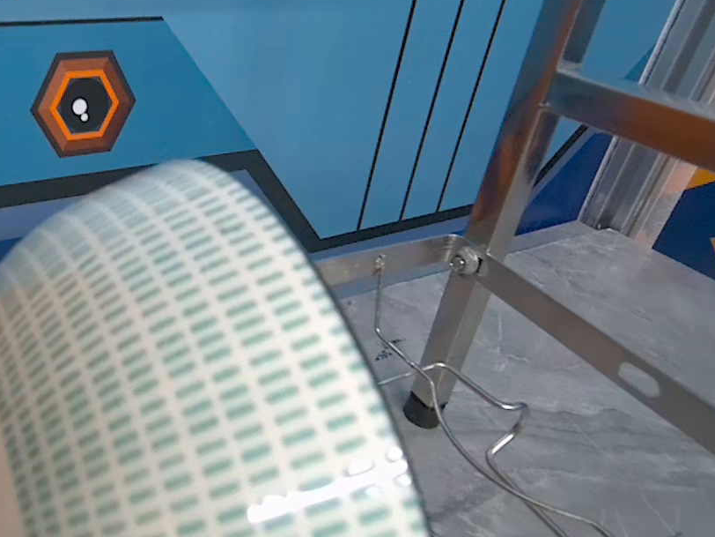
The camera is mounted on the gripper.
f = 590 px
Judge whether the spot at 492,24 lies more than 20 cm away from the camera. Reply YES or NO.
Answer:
YES
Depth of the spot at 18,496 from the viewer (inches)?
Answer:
2.3
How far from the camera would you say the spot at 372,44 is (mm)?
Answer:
341
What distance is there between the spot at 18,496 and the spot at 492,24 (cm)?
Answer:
39.3
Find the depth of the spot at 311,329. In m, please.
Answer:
0.066
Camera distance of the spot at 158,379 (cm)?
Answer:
6.2
